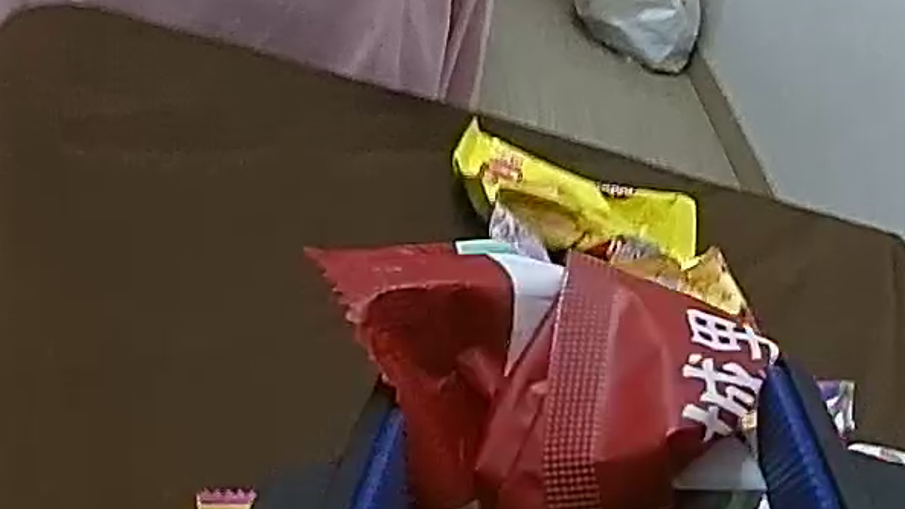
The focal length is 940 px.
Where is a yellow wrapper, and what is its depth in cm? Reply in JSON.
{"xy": [582, 215], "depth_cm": 39.6}
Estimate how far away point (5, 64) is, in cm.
32.9
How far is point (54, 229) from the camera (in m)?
0.27
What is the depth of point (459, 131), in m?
0.45
